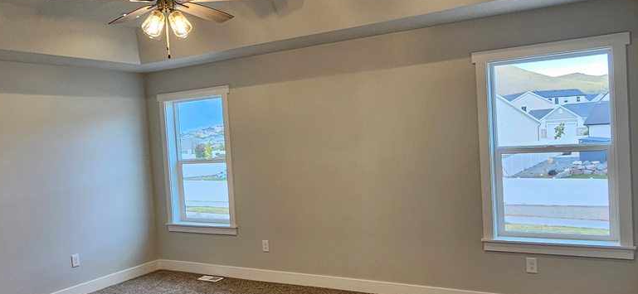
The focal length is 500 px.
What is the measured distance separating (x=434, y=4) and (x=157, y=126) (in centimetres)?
335

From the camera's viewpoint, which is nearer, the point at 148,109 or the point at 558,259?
the point at 558,259

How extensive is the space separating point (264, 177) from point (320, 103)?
0.94m

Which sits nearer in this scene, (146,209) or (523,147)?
(523,147)

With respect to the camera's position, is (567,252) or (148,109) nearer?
(567,252)

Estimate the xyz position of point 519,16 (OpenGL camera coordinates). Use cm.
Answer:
(143, 93, -360)

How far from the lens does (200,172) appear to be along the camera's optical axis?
5.29 metres

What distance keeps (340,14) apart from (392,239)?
1.89 metres

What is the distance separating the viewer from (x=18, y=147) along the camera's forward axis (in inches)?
169

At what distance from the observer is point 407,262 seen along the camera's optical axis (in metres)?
4.11

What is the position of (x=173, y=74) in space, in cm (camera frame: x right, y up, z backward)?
(-155, 77, -526)

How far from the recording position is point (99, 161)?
499cm

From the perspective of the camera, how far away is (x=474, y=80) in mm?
3756

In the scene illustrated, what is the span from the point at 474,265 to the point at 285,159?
1.90 meters

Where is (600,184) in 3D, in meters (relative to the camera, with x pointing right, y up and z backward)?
(1.94, -0.26, -3.46)

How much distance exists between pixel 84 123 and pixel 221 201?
61.2 inches

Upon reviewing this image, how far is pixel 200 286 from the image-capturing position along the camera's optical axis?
15.5ft

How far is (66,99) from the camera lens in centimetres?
471

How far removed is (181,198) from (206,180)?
443mm

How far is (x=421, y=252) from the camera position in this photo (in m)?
4.04

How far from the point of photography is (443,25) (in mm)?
3857
